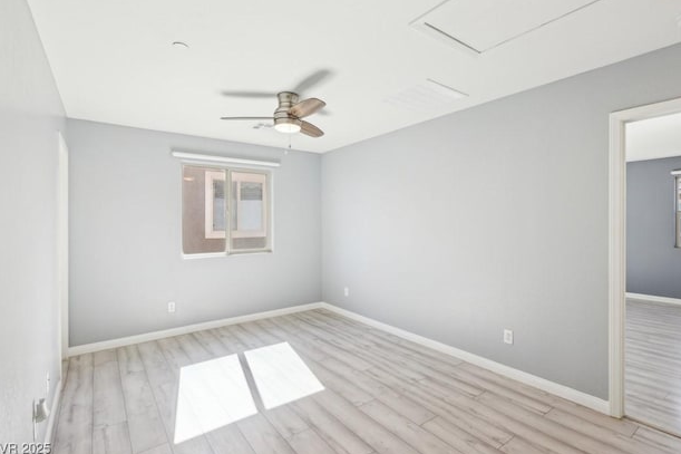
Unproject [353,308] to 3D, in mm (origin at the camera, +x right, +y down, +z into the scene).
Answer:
(199, 1193, 4880)

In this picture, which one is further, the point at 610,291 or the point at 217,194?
the point at 217,194

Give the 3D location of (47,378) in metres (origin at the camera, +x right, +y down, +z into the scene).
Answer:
(-1.91, 0.99, 2.20)

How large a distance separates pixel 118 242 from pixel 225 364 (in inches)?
74.9

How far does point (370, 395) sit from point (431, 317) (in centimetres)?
131

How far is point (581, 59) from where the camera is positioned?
231 centimetres

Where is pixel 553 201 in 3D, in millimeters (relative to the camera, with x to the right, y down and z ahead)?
(1754, -212, 2707)

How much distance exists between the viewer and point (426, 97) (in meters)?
3.04

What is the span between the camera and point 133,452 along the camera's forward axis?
6.83ft

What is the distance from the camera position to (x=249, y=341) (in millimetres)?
3955

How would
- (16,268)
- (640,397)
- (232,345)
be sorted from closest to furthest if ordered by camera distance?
(16,268)
(640,397)
(232,345)

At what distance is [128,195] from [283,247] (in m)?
2.12

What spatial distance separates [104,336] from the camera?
375 centimetres

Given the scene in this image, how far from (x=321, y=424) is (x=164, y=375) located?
170 centimetres

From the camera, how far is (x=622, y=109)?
7.64 ft

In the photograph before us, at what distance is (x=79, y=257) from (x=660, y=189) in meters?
8.87

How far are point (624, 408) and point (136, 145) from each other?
5.27m

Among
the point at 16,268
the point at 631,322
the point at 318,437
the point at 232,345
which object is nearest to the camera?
the point at 16,268

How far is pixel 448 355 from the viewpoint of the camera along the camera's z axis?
350 cm

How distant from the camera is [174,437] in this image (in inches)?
87.2

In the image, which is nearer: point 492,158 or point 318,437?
point 318,437

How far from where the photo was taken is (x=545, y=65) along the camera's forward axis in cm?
240

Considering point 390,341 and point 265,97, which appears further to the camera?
point 390,341
